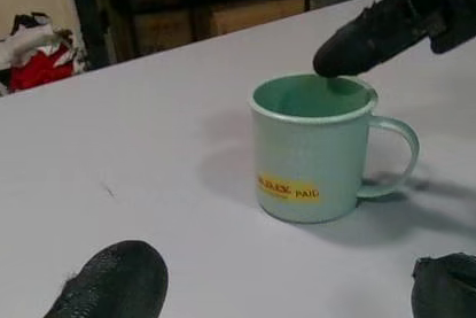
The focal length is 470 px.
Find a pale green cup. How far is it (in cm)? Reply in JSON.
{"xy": [312, 122], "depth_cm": 26.4}
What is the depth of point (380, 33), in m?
0.26
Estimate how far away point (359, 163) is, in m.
0.30
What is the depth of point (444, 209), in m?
0.32
